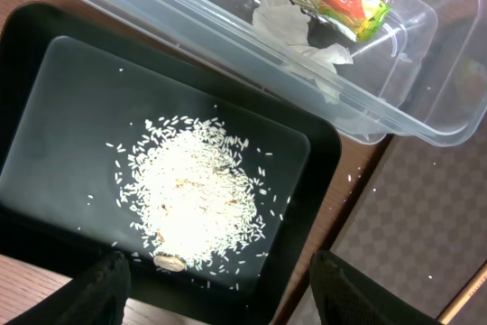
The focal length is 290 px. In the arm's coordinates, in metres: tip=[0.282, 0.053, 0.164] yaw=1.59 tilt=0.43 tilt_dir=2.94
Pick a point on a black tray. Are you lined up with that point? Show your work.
Black tray: pixel (28, 218)
Going straight down, the gripper lands at: (197, 192)
Gap right in the picture ≈ -0.149 m
Gap up in the picture ≈ -0.023 m
Picture right, in the arm's axes = (cos(yaw), sin(yaw)) = (cos(1.59), sin(1.59)) = (-0.019, 1.000)
Picture up, in the arm's axes = (-sin(yaw), cos(yaw)) = (-1.000, -0.019)
Move = gap right × picture right + gap up × picture up = -0.149 × (-0.019, 1.000) + (-0.023) × (-1.000, -0.019) = (0.026, -0.149) m
Target = tip + move = (0.282, 0.053) + (0.026, -0.149) = (0.308, -0.096) m
Distance to move = √(0.026² + (-0.149)²) = 0.151 m
Lined up (within 0.02 m)? 0.151 ≥ 0.02, so no
